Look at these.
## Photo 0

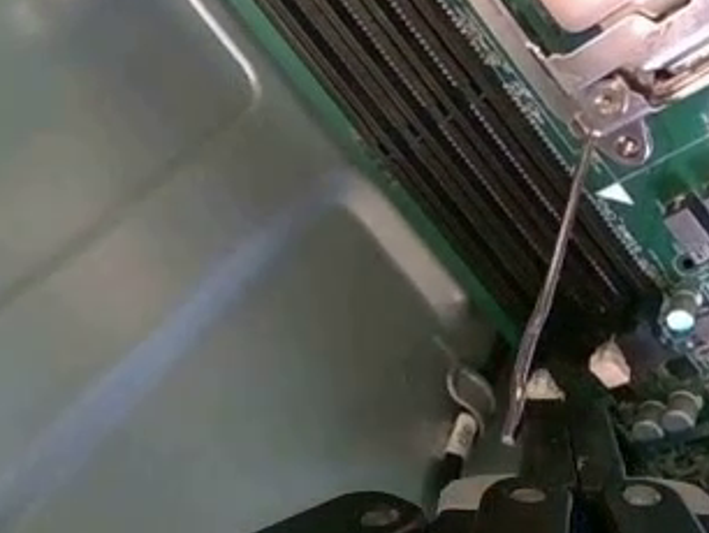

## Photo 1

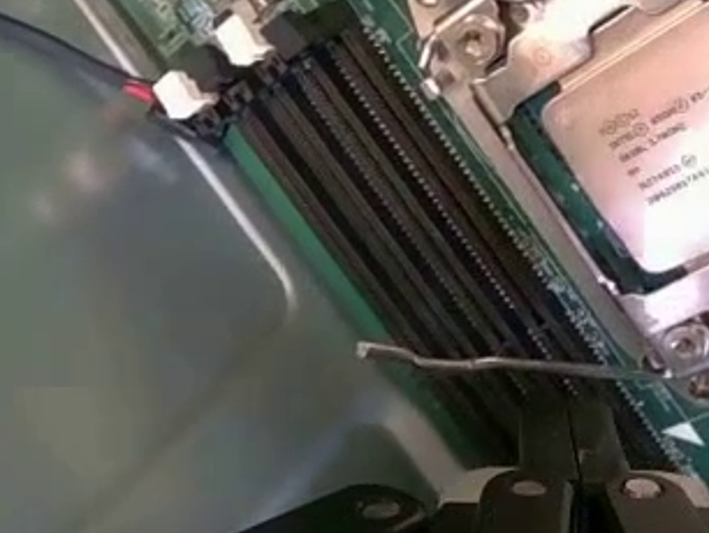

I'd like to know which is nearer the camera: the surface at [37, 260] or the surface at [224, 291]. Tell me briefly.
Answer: The surface at [37, 260], it seems.
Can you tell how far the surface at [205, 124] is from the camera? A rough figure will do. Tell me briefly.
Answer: Close to 188 millimetres.
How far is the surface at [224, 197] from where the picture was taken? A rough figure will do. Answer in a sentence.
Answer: It's 205 millimetres away.
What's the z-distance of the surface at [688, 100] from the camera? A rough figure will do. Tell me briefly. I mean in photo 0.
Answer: 182 millimetres, roughly.
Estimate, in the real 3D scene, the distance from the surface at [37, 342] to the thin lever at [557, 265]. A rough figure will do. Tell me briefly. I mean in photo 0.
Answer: 107 millimetres or so.
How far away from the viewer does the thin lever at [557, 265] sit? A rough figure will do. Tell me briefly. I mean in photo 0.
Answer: 205 millimetres from the camera.
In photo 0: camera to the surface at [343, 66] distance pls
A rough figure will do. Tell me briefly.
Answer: 215 millimetres, roughly.
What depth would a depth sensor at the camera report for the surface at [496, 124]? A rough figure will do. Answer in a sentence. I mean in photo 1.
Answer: It's about 167 millimetres away.
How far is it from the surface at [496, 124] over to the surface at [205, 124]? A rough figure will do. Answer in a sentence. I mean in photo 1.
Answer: My estimate is 60 millimetres.
